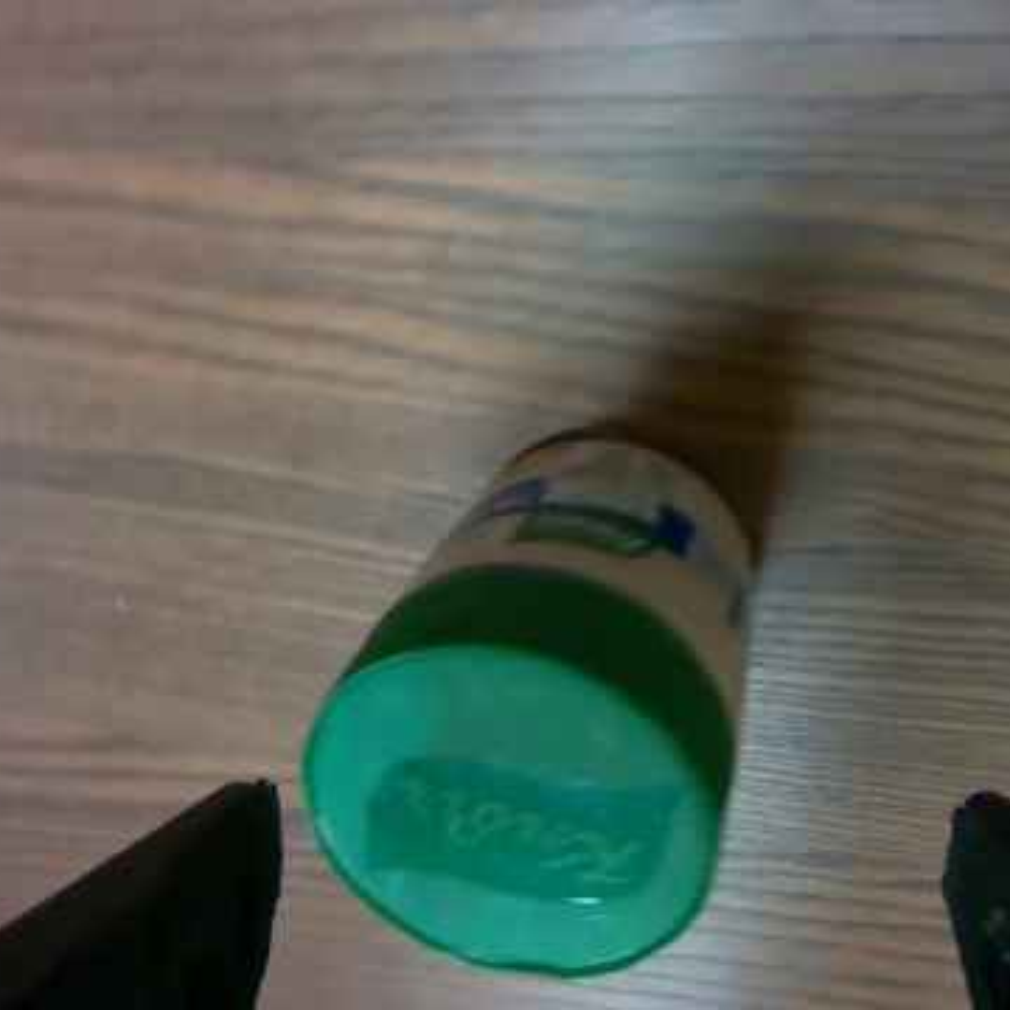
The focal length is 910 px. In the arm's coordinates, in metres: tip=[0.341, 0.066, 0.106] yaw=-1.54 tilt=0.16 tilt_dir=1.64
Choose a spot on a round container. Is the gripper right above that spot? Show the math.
Round container: at (520, 753)
Spot straight below the gripper: (688, 531)
Offset right in the image ≈ -0.020 m
Offset up in the image ≈ -0.016 m
Image right, in the arm's axes = (cos(yaw), sin(yaw)) = (cos(-1.54), sin(-1.54)) = (0.031, -1.000)
Image up, in the arm's axes = (-sin(yaw), cos(yaw)) = (1.000, 0.031)
Move = offset right * image right + offset up * image up = -0.020 * (0.031, -1.000) + (-0.016) * (1.000, 0.031) = (-0.017, 0.020) m
Target = tip + move = (0.341, 0.066) + (-0.017, 0.020) = (0.324, 0.086) m
Length of the move = sqrt((-0.017)^2 + 0.020^2) = 0.026 m
Lined up (within 0.02 m)? 0.026 >= 0.02, so no
